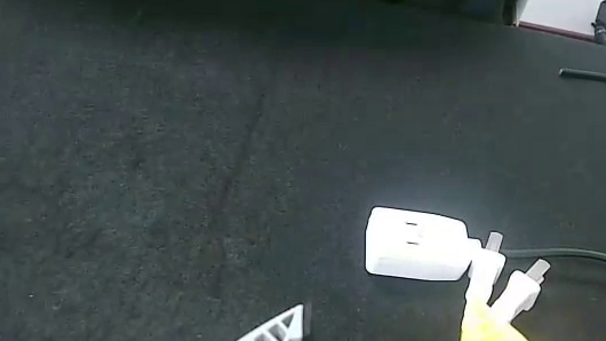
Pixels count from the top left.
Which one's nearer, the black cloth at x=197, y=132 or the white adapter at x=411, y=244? That would be the white adapter.
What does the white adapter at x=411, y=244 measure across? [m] Around 0.032 m, I'd say.
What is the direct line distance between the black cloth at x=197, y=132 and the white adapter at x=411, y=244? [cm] Roughly 14.1 cm.
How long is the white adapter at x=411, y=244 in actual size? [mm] 53 mm end to end.
